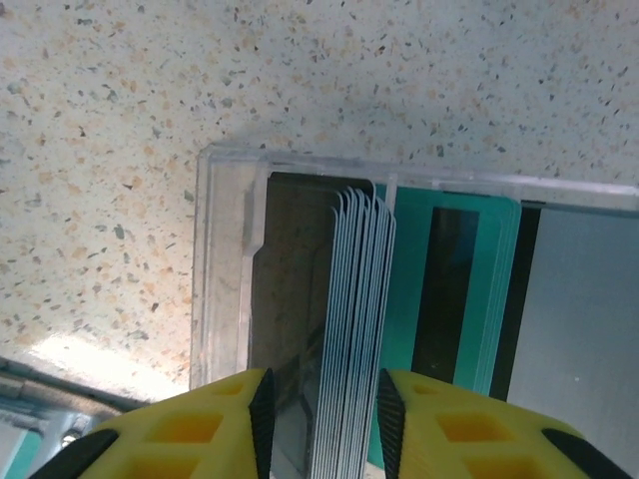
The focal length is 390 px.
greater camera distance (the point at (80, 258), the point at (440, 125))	point at (440, 125)
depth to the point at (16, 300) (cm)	13.1
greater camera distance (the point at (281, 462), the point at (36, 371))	point at (36, 371)
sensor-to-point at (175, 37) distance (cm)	12.8
